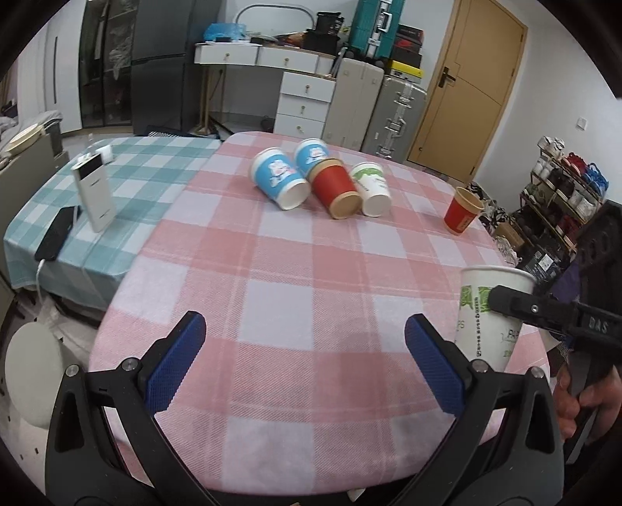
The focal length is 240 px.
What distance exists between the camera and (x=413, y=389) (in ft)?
0.67

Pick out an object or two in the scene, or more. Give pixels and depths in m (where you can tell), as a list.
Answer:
- pink-checked desk (311,280): 0.286 m
- white-and-green paper cup (482,311)
- lone red upright cup (463,212): 0.409 m

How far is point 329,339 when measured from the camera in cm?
23.6

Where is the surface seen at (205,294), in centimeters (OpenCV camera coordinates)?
(-10.8, 5.4, 24.1)

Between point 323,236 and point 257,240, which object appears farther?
point 323,236

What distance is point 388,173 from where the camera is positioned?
589 millimetres

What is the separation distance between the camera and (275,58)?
123.1 cm

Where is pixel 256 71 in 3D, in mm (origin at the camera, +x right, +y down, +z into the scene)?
(-421, -1520, 1668)

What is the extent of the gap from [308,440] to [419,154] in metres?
2.63

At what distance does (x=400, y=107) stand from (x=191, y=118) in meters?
1.64

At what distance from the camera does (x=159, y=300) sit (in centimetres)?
22.0

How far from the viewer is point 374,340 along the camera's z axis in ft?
0.80

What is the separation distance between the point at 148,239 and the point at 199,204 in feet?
0.33

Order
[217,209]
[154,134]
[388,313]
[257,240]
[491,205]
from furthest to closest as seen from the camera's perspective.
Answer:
1. [491,205]
2. [154,134]
3. [217,209]
4. [257,240]
5. [388,313]

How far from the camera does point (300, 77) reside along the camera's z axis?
133.4 cm

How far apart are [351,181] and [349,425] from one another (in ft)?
1.11

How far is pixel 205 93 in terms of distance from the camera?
1554 mm

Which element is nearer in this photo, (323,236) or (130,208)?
(323,236)
